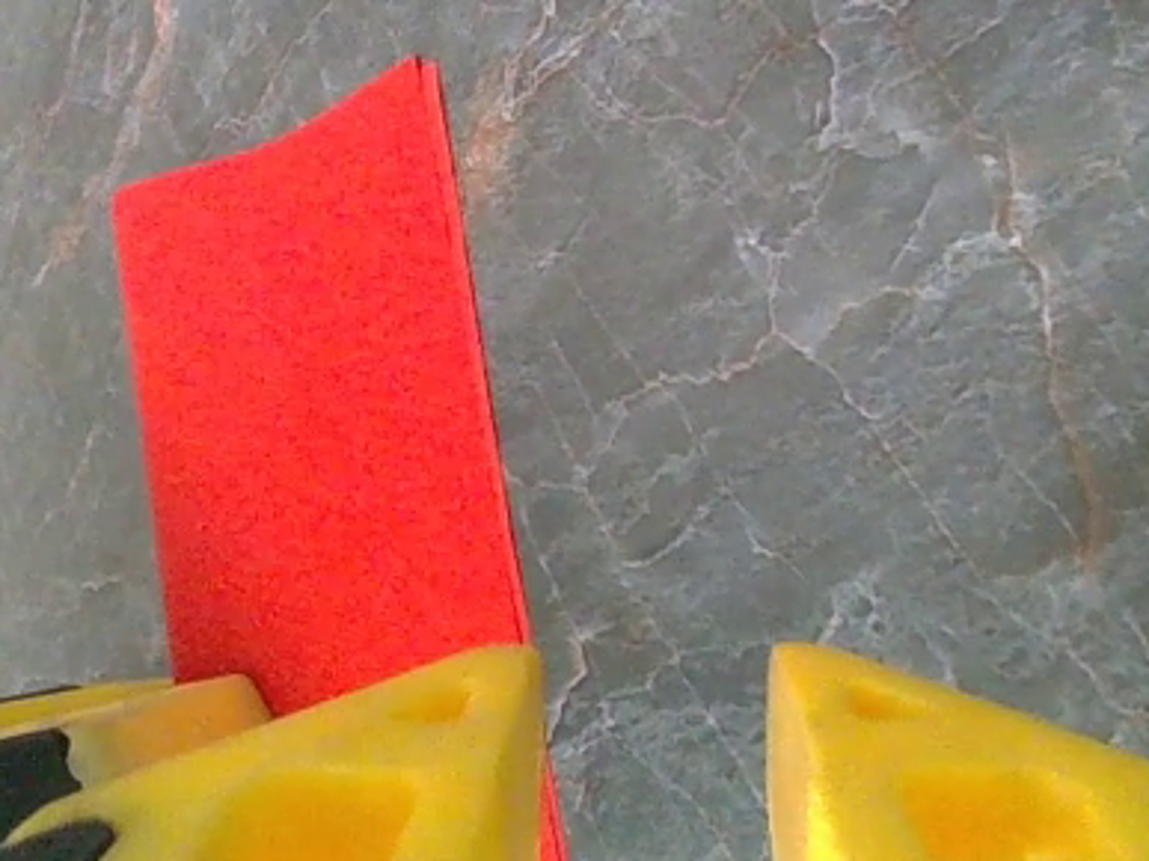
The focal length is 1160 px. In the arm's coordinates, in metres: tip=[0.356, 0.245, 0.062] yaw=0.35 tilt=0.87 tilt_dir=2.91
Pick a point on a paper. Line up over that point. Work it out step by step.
Paper: pixel (316, 423)
Spot straight below the gripper: (945, 585)
Offset right in the image: about -0.124 m
Offset up in the image: about 0.005 m
Image right, in the arm's axes = (cos(yaw), sin(yaw)) = (cos(0.35), sin(0.35)) = (0.939, 0.343)
Image up, in the arm's axes = (-sin(yaw), cos(yaw)) = (-0.343, 0.939)
Move = offset right * image right + offset up * image up = -0.124 * (0.939, 0.343) + 0.005 * (-0.343, 0.939) = (-0.118, -0.038) m
Goal = tip + move = (0.356, 0.245) + (-0.118, -0.038) = (0.238, 0.207) m
Length of the move = sqrt((-0.118)^2 + (-0.038)^2) = 0.124 m
Lined up to begin with (within 0.02 m)? 0.124 >= 0.02, so no
